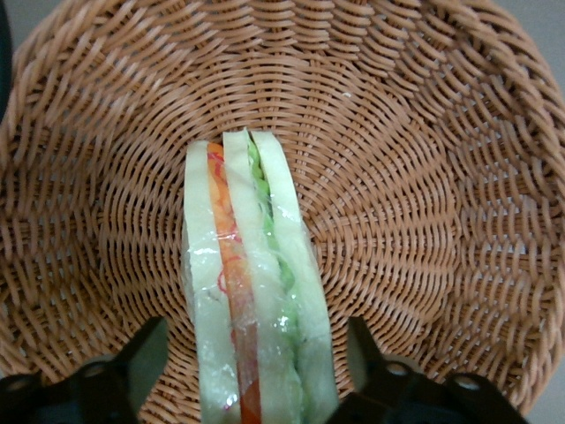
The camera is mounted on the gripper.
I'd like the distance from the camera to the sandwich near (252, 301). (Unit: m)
0.124 meters, roughly.
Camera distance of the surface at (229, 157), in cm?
Roughly 16.4 centimeters from the viewpoint.
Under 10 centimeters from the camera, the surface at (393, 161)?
No.
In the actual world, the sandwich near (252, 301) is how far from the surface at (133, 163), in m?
Estimated: 0.120 meters.
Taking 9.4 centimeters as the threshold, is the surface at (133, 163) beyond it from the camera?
Yes.
